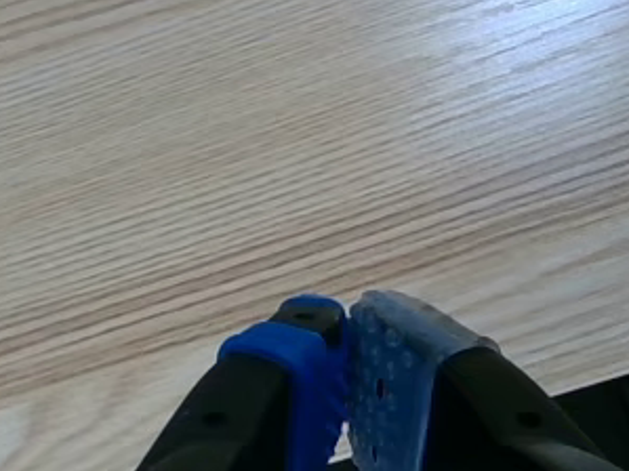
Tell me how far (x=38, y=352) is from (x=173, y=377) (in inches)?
1.36

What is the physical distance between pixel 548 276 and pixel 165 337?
92 mm

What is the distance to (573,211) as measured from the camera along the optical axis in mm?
197

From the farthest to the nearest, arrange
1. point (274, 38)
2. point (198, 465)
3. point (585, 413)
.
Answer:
point (585, 413) > point (274, 38) > point (198, 465)

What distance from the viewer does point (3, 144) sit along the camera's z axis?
213 millimetres

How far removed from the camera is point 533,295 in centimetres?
19.3

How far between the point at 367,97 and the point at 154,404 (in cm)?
9.1

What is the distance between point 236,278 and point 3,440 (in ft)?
0.227

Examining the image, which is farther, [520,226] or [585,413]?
[585,413]

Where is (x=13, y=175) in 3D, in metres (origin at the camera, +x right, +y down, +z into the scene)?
(-0.077, -0.015, 0.210)

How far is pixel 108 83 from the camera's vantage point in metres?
0.214

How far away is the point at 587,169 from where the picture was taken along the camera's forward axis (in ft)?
0.652

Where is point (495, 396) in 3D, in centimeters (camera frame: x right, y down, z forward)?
(1.9, 1.7, 8.6)

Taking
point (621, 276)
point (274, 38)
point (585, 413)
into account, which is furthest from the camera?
point (585, 413)

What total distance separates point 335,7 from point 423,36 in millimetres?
24

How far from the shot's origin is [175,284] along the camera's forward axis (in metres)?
0.200

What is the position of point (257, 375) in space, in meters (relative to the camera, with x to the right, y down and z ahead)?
(-0.007, 0.017, 0.096)

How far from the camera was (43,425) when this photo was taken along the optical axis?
19.5cm

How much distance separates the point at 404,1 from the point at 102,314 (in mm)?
108

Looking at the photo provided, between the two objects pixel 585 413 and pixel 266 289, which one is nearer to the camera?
pixel 266 289

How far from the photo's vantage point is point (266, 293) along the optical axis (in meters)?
0.198

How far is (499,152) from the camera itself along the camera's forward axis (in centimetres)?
20.2
